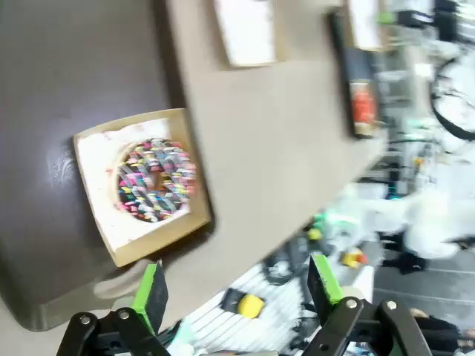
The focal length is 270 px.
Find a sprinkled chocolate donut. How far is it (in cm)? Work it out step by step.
Location: (157, 173)
Edge pixels: (155, 139), (155, 221)
Span in pixels = 221 - 139 = 82 px
Physical span ≈ 9.0 cm
Distance from the camera = focal length * physical span / span in pixels = 270 * 9.0 / 82 = 29.6 cm
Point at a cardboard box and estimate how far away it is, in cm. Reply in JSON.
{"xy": [177, 229], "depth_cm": 31.5}
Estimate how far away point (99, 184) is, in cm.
25.1
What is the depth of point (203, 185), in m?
0.34
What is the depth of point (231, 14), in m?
0.38
